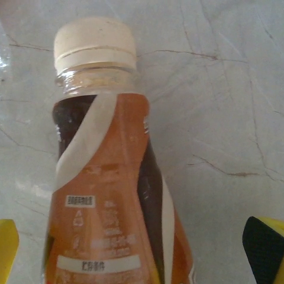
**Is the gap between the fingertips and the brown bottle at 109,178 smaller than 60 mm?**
Yes

